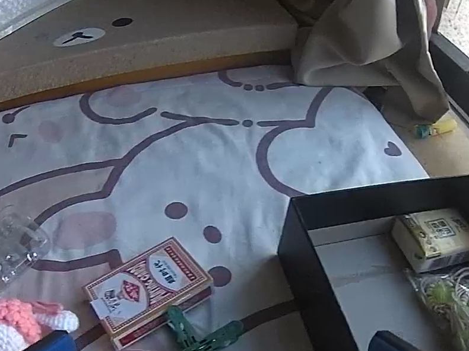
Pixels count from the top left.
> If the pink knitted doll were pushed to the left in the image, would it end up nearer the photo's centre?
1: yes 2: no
2
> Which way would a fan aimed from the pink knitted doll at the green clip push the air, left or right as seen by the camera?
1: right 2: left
1
